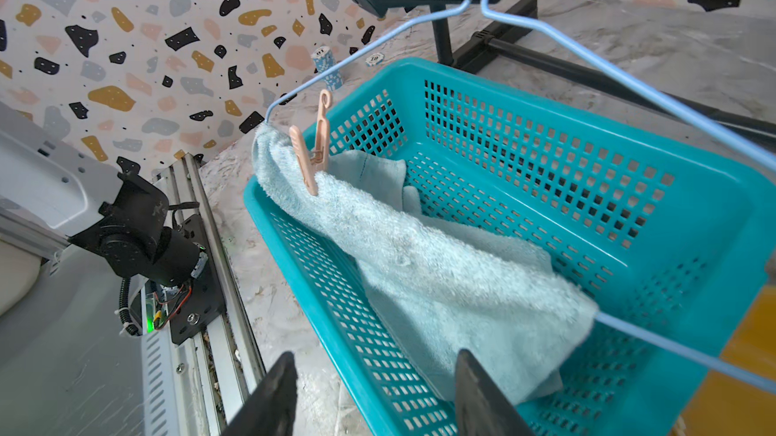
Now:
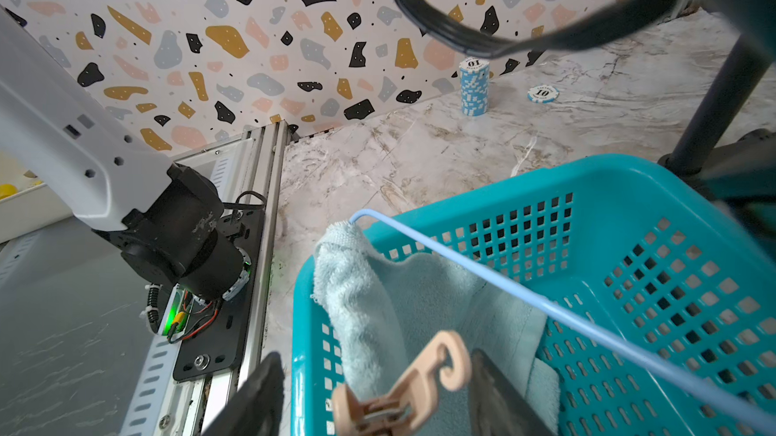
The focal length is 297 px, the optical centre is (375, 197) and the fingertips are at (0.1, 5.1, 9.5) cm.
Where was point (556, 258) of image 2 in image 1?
[398, 134]
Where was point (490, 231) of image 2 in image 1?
[351, 128]
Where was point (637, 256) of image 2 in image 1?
[435, 112]
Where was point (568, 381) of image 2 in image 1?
[427, 192]
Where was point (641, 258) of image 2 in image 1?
[438, 112]
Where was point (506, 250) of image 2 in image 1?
[367, 138]
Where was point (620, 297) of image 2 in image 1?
[443, 142]
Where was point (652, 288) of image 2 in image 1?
[455, 127]
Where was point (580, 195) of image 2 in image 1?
[389, 89]
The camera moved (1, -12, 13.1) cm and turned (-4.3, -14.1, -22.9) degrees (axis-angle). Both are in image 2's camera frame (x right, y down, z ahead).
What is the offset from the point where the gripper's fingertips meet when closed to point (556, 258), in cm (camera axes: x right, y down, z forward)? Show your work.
Match in image 1: (398, 134)
Lens distortion: small, but non-square pixels can throw off triangulation
Estimated depth ≈ 25.5 cm
Right of the camera ≈ 15.5 cm
Down from the camera ≈ 4.9 cm
From the fingertips = (right, down, depth) - fingertips = (15.5, 4.9, 25.5) - (0.1, 5.1, 9.5) = (15.4, -0.2, 16.0) cm
Between the fingers? no
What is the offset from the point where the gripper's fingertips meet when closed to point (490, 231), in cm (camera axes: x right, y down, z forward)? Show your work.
Match in image 1: (351, 128)
Lens distortion: small, but non-square pixels can throw off triangulation
Estimated depth ≈ 23.2 cm
Right of the camera ≈ 9.0 cm
Down from the camera ≈ 2.5 cm
From the fingertips = (right, down, depth) - fingertips = (9.0, 2.5, 23.2) - (0.1, 5.1, 9.5) = (8.9, -2.6, 13.7) cm
Between the fingers? no
